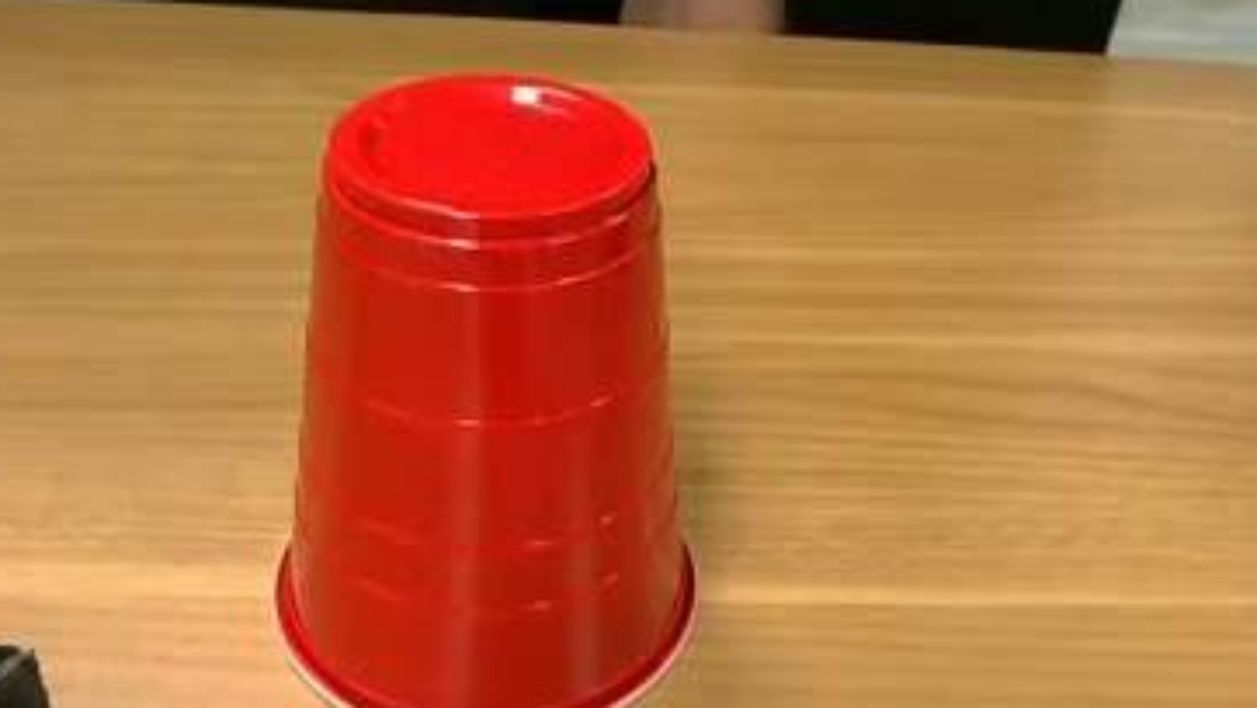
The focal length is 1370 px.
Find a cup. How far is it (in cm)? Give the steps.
Position in the image: (484, 570)
Edge pixels: (307, 409), (668, 409)
Size in the image = 668 - 307 = 361 px
Physical size ~ 7.0 cm
Distance from the camera = focal length * physical size / size in the image = 1370 * 7.0 / 361 = 26.6 cm
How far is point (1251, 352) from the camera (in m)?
0.423
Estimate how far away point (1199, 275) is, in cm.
46.2
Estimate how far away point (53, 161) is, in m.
0.463
